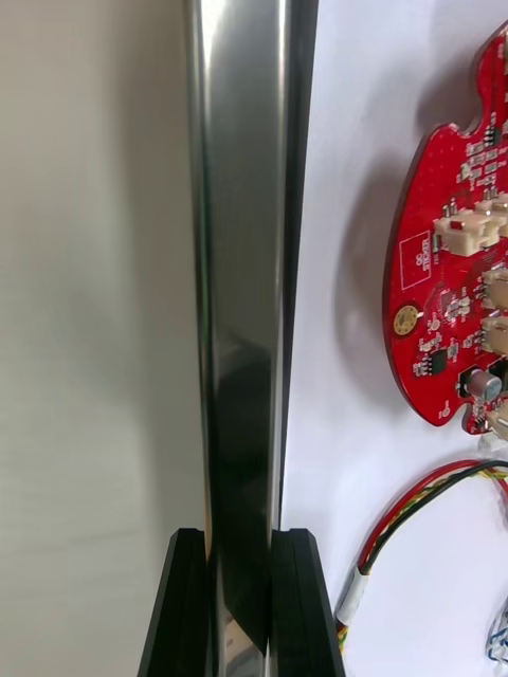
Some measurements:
the depth at point column 130, row 622? Measure in cm. Round it. 15cm
What distance is point column 141, row 79 from the camera at? Measure in cm. Round it. 8cm
How far is point column 89, row 555 located from point column 129, row 36? Measure in cm. Round it. 14cm
Give me the range from the camera to point column 151, row 235. Measure in cm. Round it. 10cm
Which is the more faraway one, point column 129, row 36 or point column 116, row 405? Point column 116, row 405
Find the depth of point column 89, row 555. Measure in cm. Round it. 13cm
Can you tell how far point column 74, row 479 is from the camera? Measure in cm. Round it. 12cm
